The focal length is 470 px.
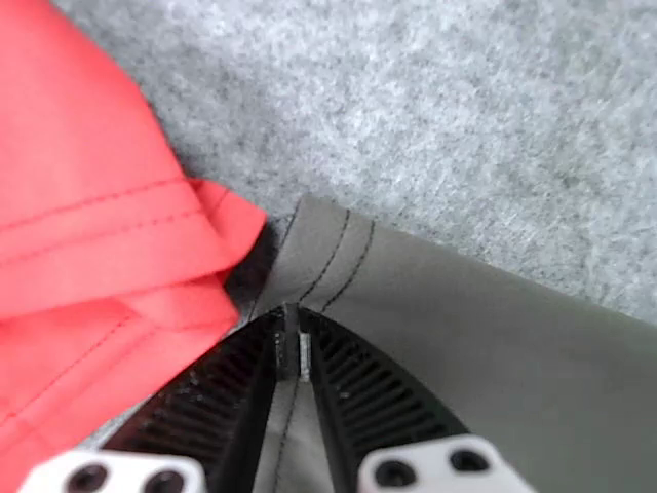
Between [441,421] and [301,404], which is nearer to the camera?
[441,421]

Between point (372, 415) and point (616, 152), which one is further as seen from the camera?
point (616, 152)

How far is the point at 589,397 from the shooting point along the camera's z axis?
0.125m

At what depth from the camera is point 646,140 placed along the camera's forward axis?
11.5 centimetres

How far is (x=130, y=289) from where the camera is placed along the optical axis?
0.084 metres

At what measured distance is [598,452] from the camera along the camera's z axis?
0.422 ft

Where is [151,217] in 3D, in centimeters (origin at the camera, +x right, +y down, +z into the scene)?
(-2.9, -0.4, 8.3)

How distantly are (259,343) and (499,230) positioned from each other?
6.6 centimetres

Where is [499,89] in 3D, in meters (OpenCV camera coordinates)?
(0.043, -0.035, 0.111)

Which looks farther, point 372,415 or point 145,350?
point 145,350

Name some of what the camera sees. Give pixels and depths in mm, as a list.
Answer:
- red shirt (92,205): 83 mm

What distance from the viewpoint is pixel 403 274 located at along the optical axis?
116 mm

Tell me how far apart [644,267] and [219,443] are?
11.4 centimetres

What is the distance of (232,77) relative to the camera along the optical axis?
0.355 ft

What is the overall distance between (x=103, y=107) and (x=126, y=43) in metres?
0.034

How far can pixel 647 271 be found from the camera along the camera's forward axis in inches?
4.85

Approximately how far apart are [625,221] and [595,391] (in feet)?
0.149

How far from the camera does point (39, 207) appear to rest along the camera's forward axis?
0.277 feet
